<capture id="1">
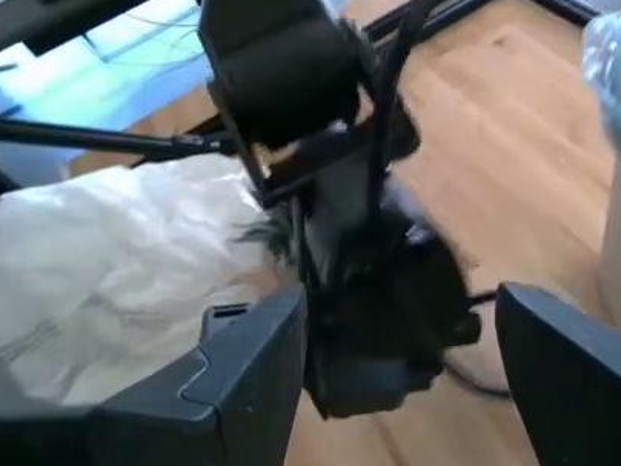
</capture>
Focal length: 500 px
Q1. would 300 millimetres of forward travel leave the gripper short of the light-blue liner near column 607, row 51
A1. no

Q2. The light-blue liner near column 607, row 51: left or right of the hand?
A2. The light-blue liner near column 607, row 51? right.

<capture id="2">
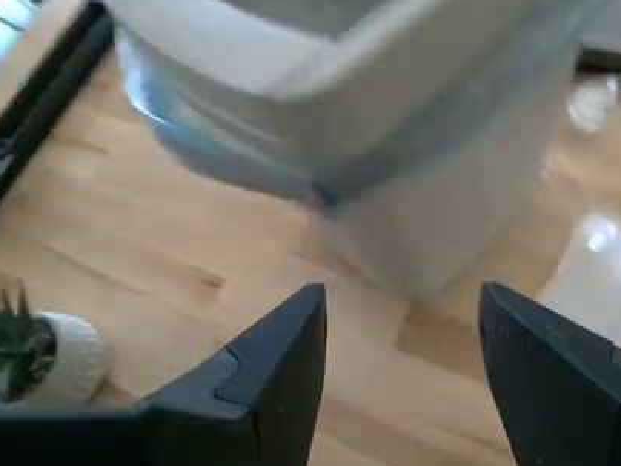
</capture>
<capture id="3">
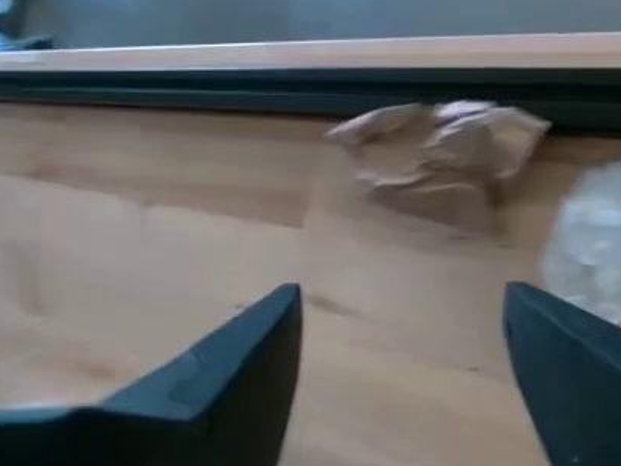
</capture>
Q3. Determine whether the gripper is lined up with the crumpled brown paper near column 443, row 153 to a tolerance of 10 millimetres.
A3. no

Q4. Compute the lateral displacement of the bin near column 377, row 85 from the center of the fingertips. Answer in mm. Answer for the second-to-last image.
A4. 6 millimetres left, approximately.

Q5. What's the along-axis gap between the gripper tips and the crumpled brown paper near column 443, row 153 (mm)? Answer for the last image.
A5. Looks like 95 millimetres.

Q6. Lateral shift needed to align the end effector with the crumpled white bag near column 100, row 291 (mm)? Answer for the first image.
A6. About 250 millimetres left, I think.

